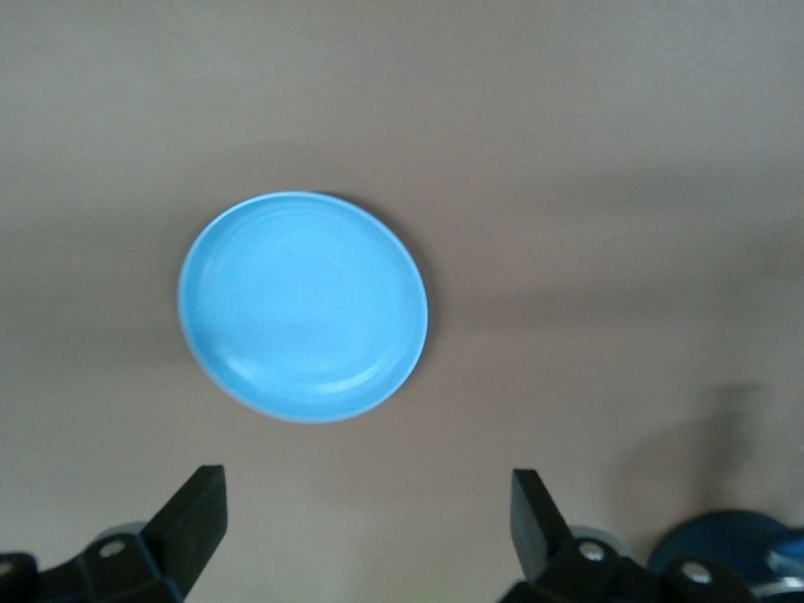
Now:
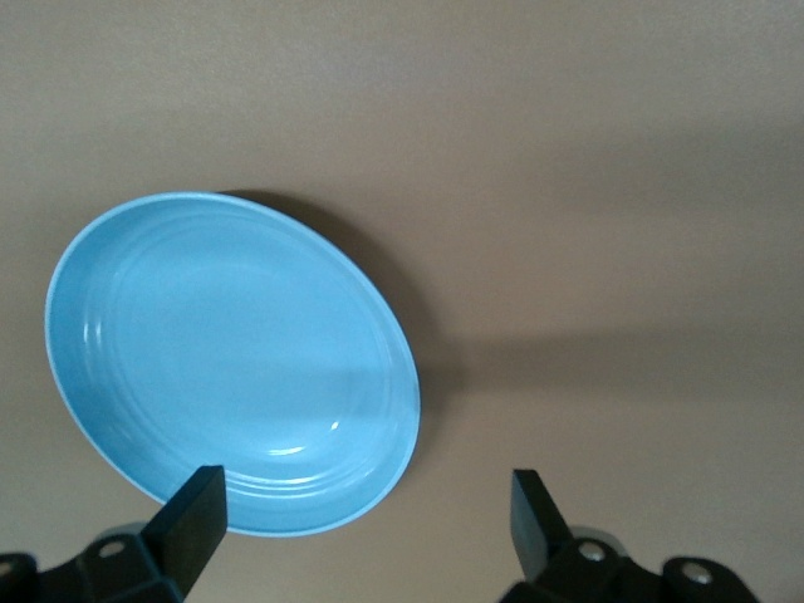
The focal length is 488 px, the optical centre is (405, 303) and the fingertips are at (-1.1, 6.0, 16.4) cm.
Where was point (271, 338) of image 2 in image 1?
[330, 290]
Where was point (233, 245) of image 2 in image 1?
[311, 226]
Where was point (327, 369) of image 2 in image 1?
[364, 312]
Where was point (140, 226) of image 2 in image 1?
[251, 214]
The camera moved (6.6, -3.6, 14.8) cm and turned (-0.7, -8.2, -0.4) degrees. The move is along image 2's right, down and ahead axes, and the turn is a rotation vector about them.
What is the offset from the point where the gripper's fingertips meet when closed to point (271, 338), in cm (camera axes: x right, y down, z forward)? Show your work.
In image 1: (330, 290)
Lens distortion: small
With the camera's turn undone = (330, 290) rotated by (0.7, 8.2, 0.4) degrees = (401, 284)
Disparity in x = 401 - 271 = 130 px
Pixels from centre = 401 - 405 = -4 px
Depth = (focal length * move right - pixels from centre * move ahead) / disparity = (488 * 6.6 - (-4) * 14.8) / 130 = (3220.8 - (-59.2)) / 130 = 3280 / 130 = 25.2 cm
Right of the camera = (x - centre x) * depth / focal length = (271 - 405) * 25.2 / 488 = -6.9 cm
Down from the camera = (y - centre y) * depth / focal length = (338 - 303) * 25.2 / 488 = 1.8 cm
Offset = (right, down, depth) - fingertips = (-6.9, 1.8, 25.2) - (-1.1, 6.0, 16.4) = (-5.8, -4.2, 8.8) cm
Between the fingers? no
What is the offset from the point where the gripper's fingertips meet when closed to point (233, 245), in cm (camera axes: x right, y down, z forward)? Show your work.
In image 1: (311, 226)
Lens distortion: small
With the camera's turn undone = (311, 226) rotated by (0.7, 8.2, 0.4) degrees = (382, 221)
Disparity in x = 382 - 233 = 149 px
Pixels from centre = 382 - 405 = -23 px
Depth = (focal length * move right - pixels from centre * move ahead) / disparity = (488 * 6.6 - (-23) * 14.8) / 149 = (3220.8 - (-340.4)) / 149 = 3561.2 / 149 = 23.9 cm
Right of the camera = (x - centre x) * depth / focal length = (233 - 405) * 23.9 / 488 = -8.4 cm
Down from the camera = (y - centre y) * depth / focal length = (245 - 303) * 23.9 / 488 = -2.8 cm
Offset = (right, down, depth) - fingertips = (-8.4, -2.8, 23.9) - (-1.1, 6.0, 16.4) = (-7.3, -8.8, 7.5) cm
Between the fingers? no
